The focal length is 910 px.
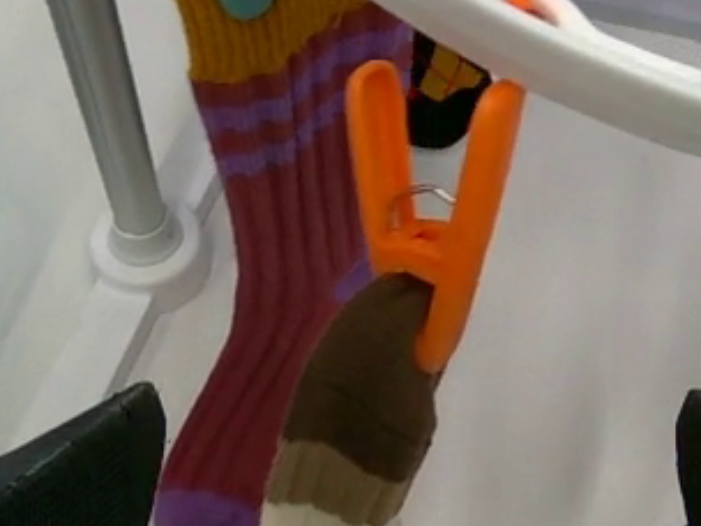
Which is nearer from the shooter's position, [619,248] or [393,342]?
[393,342]

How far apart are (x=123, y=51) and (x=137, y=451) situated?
0.24 meters

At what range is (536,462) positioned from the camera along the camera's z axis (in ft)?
1.37

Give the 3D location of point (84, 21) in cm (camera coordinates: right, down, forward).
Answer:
(-9.2, -8.4, 32.6)

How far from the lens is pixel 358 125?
145 mm

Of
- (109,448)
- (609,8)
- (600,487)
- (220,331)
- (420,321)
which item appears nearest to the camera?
(109,448)

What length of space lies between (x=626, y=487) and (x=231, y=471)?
0.594 feet

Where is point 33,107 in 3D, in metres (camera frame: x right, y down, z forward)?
(-0.181, -0.089, 0.539)

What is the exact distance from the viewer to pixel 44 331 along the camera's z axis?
457 mm

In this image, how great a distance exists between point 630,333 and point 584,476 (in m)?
0.08

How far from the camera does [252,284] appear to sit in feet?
1.01

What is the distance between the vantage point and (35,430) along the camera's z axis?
40.7cm

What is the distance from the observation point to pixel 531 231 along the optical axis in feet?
1.60

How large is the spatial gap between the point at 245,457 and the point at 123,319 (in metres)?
0.10

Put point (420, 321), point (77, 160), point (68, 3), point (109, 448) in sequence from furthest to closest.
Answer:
point (77, 160)
point (68, 3)
point (420, 321)
point (109, 448)

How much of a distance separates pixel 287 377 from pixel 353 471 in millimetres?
196

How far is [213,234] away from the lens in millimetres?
490

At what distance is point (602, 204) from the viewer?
0.50m

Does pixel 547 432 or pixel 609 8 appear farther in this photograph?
pixel 609 8

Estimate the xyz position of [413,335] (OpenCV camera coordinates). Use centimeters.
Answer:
(1.1, 1.2, 15.2)

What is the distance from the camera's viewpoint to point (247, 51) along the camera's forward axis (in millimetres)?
218

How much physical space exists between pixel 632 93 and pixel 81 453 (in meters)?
0.09

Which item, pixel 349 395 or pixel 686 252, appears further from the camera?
pixel 686 252
